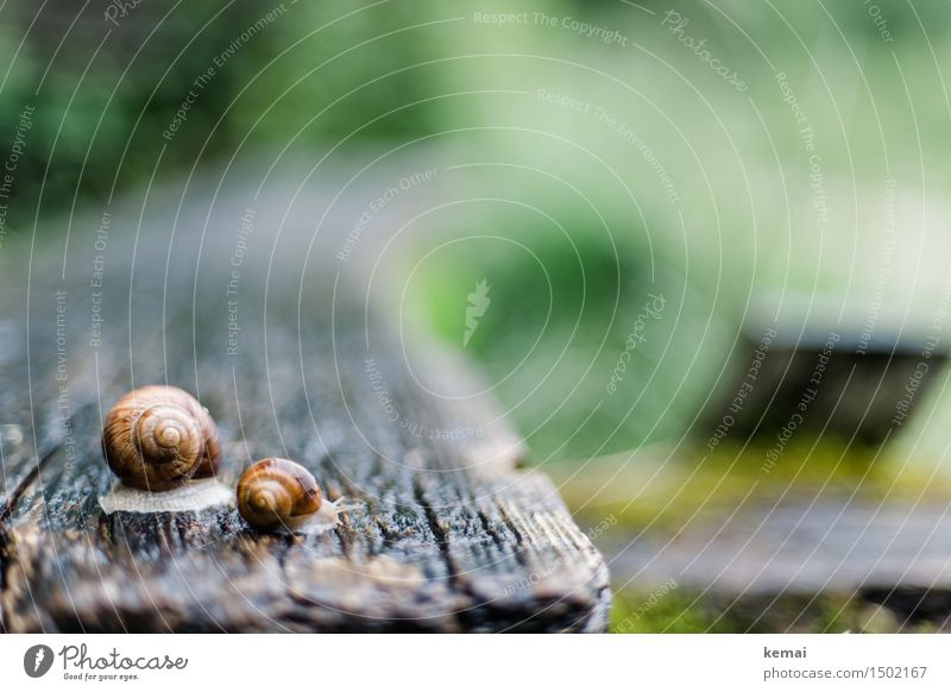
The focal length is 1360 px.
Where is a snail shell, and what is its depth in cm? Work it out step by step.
Location: (159, 439)
Edges: (102, 429), (220, 450)
Size in the image = sqrt((220 - 102)**2 + (450 - 429)**2) = 120 px
Real size ~ 3.3 cm
Depth = focal length * real size / size in the image = 1360 * 3.3 / 120 = 37.4 cm
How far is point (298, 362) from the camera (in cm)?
45.8
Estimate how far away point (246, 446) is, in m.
0.391
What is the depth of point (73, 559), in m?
0.331
